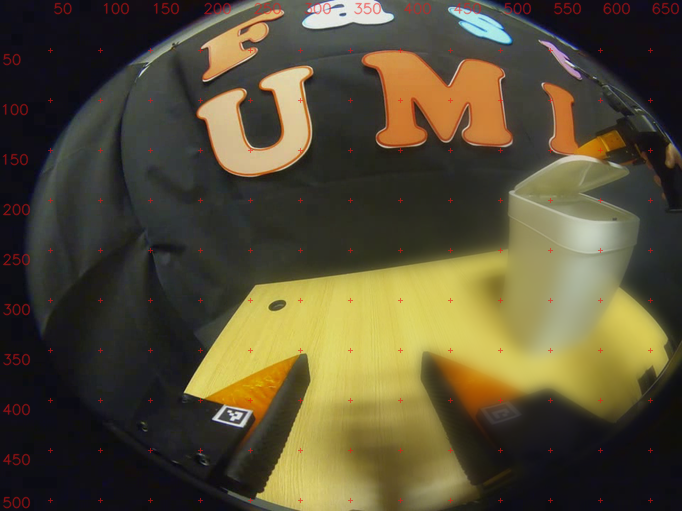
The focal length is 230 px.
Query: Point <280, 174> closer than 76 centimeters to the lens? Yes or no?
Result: Yes
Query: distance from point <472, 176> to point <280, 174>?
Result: 45.8 centimeters
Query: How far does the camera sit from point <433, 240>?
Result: 54.9 centimeters
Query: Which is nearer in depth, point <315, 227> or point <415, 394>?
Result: Point <415, 394>
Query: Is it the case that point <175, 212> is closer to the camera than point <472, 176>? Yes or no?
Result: No
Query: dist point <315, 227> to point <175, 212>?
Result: 44.7 centimeters
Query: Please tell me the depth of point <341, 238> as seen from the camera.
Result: 56.3 centimeters
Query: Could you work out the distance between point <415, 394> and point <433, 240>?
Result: 42.7 centimeters
